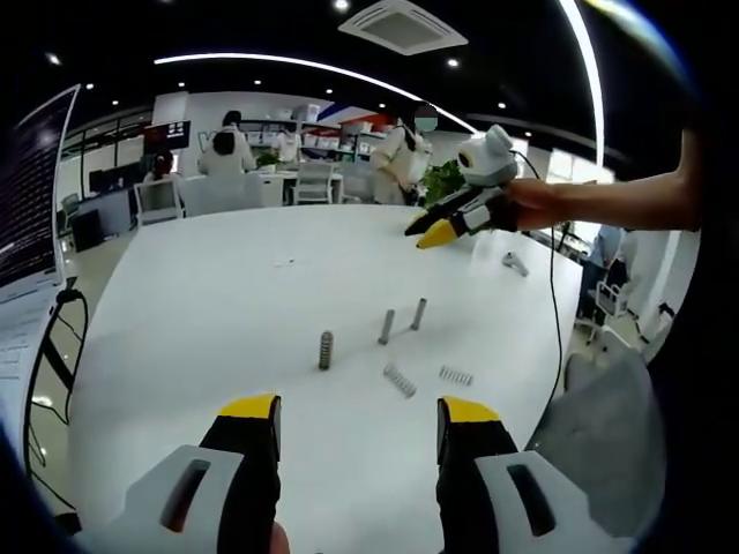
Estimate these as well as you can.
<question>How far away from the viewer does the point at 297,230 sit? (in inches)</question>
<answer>The point at 297,230 sits about 31.3 in away.</answer>
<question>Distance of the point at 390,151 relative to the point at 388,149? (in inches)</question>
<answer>Best guess: 1.0 in.</answer>
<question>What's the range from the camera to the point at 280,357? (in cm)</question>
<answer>Its depth is about 31.1 cm.</answer>
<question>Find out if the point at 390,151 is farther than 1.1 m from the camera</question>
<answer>Yes</answer>
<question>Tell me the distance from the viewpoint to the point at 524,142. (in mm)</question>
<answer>The camera is 4048 mm from the point at 524,142.</answer>
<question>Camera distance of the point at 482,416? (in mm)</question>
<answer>Looks like 82 mm.</answer>
